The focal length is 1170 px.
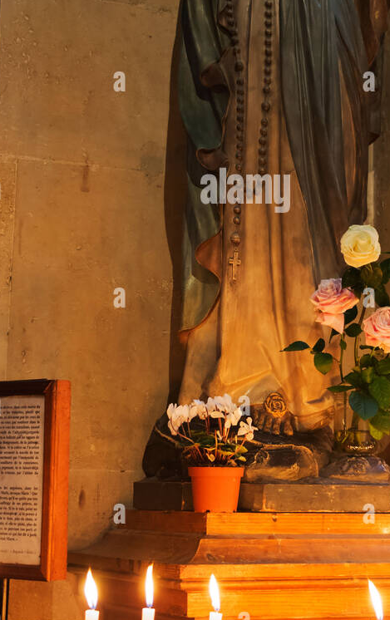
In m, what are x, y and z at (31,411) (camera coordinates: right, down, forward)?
(-0.40, 0.25, 2.88)

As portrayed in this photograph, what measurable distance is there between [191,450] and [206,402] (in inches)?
6.2

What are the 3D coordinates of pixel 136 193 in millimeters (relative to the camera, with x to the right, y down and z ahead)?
(-208, -418, 4170)

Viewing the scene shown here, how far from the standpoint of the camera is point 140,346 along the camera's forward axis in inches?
161

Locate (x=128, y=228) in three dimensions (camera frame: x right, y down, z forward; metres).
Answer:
(-0.24, -0.29, 4.14)

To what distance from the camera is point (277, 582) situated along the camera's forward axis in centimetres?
298

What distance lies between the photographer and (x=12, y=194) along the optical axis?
157 inches

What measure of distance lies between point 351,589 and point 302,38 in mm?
1649

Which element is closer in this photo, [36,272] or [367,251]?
[367,251]

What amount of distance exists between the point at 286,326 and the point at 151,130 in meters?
1.08

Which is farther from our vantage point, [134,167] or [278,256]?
[134,167]

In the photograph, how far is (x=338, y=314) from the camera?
11.0 feet

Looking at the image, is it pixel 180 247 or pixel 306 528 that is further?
pixel 180 247

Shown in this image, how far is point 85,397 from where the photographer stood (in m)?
3.99

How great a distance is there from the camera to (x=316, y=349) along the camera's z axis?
3404mm

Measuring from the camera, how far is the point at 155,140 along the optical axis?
13.8 feet

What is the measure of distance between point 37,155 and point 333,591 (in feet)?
5.98

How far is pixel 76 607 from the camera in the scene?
385 centimetres

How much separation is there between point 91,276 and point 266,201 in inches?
32.0

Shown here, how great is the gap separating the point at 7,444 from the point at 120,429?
112 cm

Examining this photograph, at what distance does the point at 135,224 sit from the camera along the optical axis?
415 centimetres
